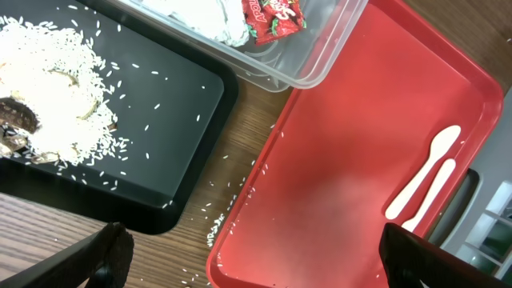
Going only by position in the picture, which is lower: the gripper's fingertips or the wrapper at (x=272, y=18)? the gripper's fingertips
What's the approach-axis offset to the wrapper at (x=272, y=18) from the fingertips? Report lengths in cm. 18.1
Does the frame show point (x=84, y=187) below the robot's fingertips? no
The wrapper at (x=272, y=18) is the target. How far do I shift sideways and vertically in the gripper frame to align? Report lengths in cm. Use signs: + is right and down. +1.4, -7.2
